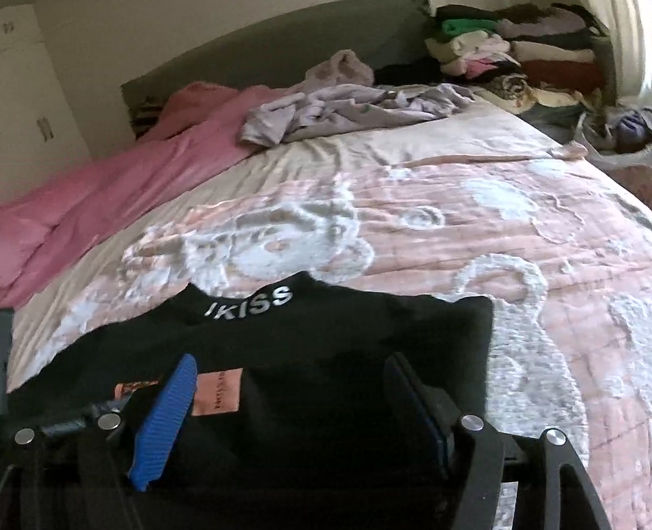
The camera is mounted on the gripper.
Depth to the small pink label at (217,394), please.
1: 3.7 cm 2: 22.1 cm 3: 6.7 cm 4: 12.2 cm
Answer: 2: 22.1 cm
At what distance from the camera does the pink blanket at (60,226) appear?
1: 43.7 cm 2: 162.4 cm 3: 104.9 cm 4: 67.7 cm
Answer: 4: 67.7 cm
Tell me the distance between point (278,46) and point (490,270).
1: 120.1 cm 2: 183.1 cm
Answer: 2: 183.1 cm
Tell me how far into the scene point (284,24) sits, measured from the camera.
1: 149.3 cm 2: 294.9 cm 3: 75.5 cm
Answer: 1: 149.3 cm
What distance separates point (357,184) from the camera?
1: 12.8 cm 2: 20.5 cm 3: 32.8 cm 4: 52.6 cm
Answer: 4: 52.6 cm
